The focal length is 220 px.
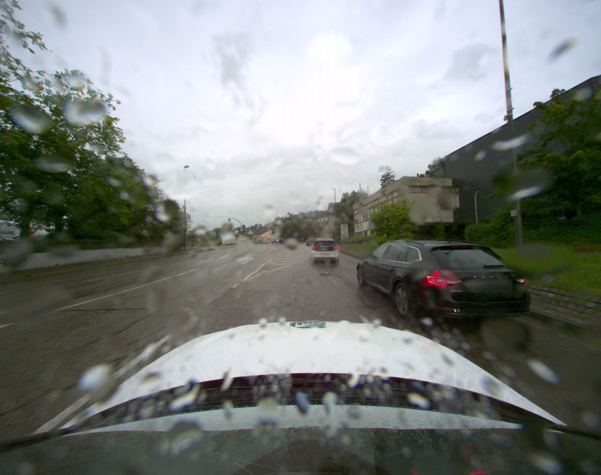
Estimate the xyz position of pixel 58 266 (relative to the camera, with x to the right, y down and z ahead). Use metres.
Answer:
(-14.64, 1.75, 13.35)

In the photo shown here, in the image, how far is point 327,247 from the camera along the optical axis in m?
13.4

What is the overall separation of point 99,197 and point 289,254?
1517 centimetres

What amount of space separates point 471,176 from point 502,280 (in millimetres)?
25226

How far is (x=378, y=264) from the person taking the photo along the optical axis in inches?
225

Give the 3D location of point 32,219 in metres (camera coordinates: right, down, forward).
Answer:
(-15.55, -0.94, 12.86)

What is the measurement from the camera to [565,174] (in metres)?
10.2

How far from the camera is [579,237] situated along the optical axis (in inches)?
406

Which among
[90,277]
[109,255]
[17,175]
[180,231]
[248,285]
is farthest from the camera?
[180,231]

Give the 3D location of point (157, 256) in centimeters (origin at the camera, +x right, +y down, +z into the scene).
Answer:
(-1243, 170, 1894)

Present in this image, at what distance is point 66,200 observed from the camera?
1314 cm

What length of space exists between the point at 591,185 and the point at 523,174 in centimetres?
239

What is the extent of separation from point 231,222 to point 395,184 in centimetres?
4059

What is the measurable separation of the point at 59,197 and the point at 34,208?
123 centimetres

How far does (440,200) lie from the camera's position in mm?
24818

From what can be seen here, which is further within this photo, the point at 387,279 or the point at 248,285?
the point at 248,285

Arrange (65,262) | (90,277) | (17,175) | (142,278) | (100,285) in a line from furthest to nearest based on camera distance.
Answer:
1. (65,262)
2. (17,175)
3. (90,277)
4. (142,278)
5. (100,285)

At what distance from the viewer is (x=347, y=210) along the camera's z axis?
41.7 m

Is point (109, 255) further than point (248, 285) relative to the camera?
Yes

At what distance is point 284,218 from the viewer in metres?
72.8

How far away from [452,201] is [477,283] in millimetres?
26784

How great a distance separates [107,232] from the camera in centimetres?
1961
